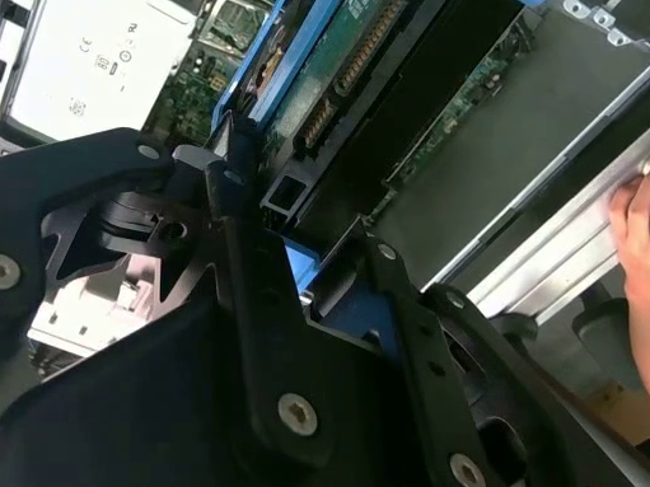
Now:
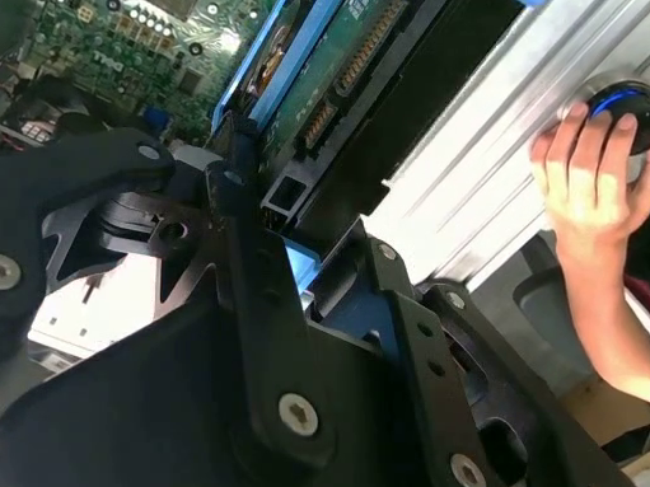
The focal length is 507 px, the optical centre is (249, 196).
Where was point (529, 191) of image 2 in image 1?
[603, 235]
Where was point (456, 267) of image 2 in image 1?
[527, 302]
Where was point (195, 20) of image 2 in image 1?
hidden
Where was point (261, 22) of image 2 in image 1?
hidden
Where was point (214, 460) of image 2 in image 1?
on the gripper
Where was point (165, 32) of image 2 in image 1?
hidden
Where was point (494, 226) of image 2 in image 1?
[567, 266]
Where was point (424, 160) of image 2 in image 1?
hidden
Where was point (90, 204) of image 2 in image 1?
on the gripper
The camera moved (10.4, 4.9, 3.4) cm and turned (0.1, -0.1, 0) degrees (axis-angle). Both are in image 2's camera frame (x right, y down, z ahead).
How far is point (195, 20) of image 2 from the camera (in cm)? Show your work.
Match in image 1: hidden, so can't triangulate
Depth by eye: about 41.3 cm
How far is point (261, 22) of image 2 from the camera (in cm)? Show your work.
Match in image 1: hidden, so can't triangulate
Depth by eye: about 41.0 cm
